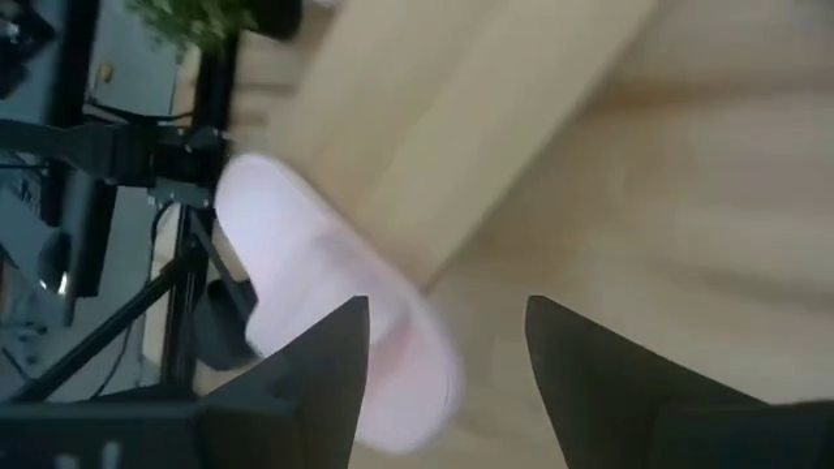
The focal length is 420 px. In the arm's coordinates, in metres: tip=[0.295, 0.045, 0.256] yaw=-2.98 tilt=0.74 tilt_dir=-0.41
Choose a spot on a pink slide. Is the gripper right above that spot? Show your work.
Pink slide: at (310, 265)
Going straight down, the gripper lands at: (641, 266)
Offset right in the picture ~ -0.141 m
Offset up in the picture ~ 0.005 m
Picture right, in the arm's axes = (cos(yaw), sin(yaw)) = (cos(-2.98), sin(-2.98)) = (-0.987, -0.161)
Picture up, in the arm's axes = (-sin(yaw), cos(yaw)) = (0.161, -0.987)
Move = offset right * picture right + offset up * picture up = -0.141 * (-0.987, -0.161) + 0.005 * (0.161, -0.987) = (0.140, 0.018) m
Target = tip + move = (0.295, 0.045) + (0.140, 0.018) = (0.435, 0.063) m
Length of the move = sqrt(0.140**2 + 0.018**2) = 0.141 m
Lined up (within 0.02 m)? 0.141 >= 0.02, so no
